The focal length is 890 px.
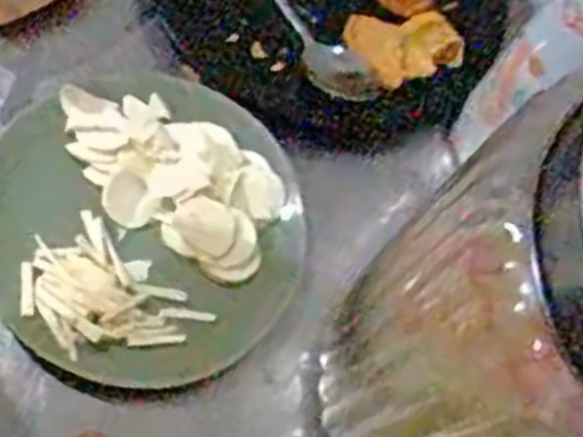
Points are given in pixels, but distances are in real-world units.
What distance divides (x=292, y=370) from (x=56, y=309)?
155mm

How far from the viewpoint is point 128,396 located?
52.9cm

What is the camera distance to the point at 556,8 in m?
0.539

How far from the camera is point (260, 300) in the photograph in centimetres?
55.7

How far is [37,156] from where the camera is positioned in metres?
0.568

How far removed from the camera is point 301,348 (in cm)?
57.5

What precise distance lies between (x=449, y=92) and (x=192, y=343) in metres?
0.251

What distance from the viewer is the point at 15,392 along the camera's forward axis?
520 millimetres

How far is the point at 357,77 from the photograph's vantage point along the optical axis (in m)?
0.645

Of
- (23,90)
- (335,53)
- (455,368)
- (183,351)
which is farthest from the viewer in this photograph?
(335,53)

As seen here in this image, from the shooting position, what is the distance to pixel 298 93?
25.37 inches

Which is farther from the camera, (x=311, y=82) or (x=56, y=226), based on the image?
(x=311, y=82)

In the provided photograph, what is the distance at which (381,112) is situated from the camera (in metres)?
0.644

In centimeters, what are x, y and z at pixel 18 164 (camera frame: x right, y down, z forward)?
(-17.9, -3.5, 56.4)

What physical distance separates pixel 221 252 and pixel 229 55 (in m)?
0.165

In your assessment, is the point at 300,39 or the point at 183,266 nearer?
the point at 183,266

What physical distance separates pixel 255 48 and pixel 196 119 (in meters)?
0.085

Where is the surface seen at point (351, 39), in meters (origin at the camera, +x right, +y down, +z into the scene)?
(0.042, -0.131, 0.659)

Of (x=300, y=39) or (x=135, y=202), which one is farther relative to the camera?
(x=300, y=39)

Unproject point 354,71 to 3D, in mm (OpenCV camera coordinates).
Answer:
(44, -105, 648)

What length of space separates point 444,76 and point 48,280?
30.8cm

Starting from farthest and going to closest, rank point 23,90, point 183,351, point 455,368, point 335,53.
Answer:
1. point 335,53
2. point 23,90
3. point 183,351
4. point 455,368

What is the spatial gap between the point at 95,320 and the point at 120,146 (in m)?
0.115
